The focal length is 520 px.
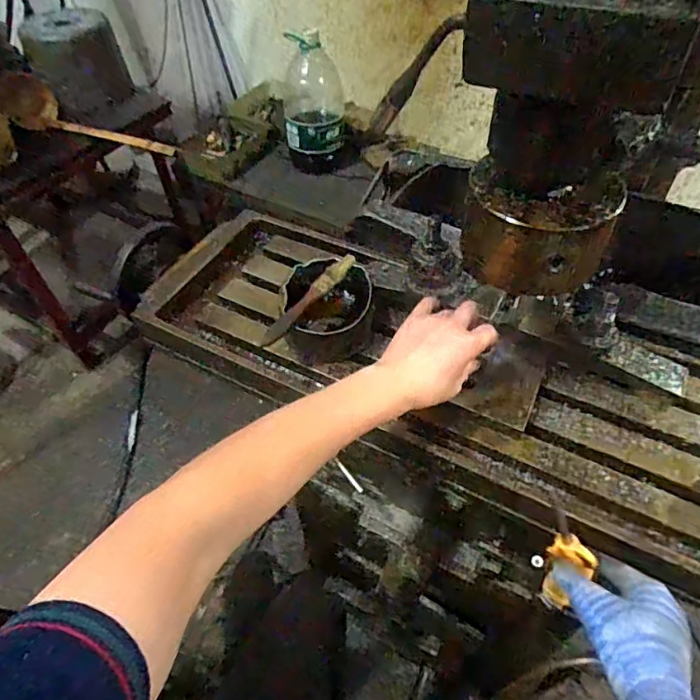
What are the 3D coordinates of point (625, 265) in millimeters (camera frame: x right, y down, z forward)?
(413, -127, 772)

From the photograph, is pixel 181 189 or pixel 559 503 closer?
pixel 559 503

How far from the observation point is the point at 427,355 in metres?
0.44

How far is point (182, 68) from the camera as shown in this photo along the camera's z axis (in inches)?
79.14

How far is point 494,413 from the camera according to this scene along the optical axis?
512mm

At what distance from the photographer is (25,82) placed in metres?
1.25

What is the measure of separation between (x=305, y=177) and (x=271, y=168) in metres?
0.11

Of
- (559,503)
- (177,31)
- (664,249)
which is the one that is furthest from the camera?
(177,31)

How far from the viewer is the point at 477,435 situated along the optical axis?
1.692 feet

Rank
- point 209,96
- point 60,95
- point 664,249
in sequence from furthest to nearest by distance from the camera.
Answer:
1. point 209,96
2. point 60,95
3. point 664,249

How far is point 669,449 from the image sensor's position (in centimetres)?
49.8

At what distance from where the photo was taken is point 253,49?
6.480 feet

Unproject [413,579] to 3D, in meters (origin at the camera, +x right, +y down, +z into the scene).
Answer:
(0.077, 0.273, 0.623)

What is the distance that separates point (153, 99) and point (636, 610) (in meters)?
1.87

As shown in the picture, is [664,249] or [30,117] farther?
[30,117]

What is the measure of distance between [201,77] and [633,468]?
2.21 m

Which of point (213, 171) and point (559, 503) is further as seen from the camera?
point (213, 171)

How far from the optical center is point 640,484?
477 millimetres

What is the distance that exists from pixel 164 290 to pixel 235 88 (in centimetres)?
171.3

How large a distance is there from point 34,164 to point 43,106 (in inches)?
5.82

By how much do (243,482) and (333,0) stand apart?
67.48 inches

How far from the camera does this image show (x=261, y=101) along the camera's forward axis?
1794mm

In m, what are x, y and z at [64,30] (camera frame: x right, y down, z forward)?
(-0.764, -0.855, 1.368)
